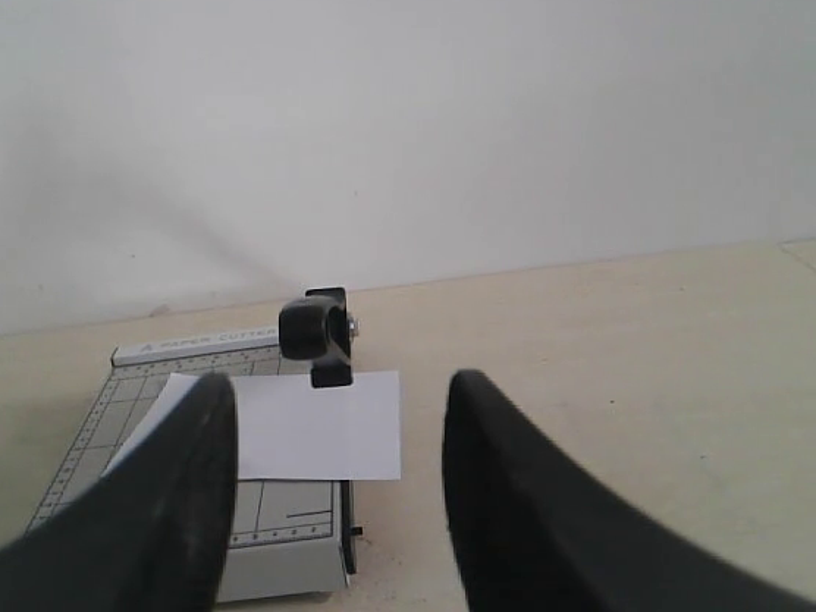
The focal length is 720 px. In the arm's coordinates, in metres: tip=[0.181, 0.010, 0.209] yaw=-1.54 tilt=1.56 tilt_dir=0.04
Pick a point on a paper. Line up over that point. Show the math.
Paper: pixel (310, 429)
Spot straight below the gripper: below the image
Offset right in the image ≈ -0.047 m
Offset up in the image ≈ 0.280 m
Image right, in the arm's axes = (cos(yaw), sin(yaw)) = (cos(-1.54), sin(-1.54)) = (0.031, -1.000)
Image up, in the arm's axes = (-sin(yaw), cos(yaw)) = (1.000, 0.031)
Move = offset right * image right + offset up * image up = -0.047 * (0.031, -1.000) + 0.280 * (1.000, 0.031) = (0.279, 0.056) m
Goal = tip + move = (0.181, 0.010) + (0.279, 0.056) = (0.460, 0.066) m
Length of the move = sqrt(0.279^2 + 0.056^2) = 0.285 m
Already lined up (within 0.02 m)? 0.285 >= 0.02, so no
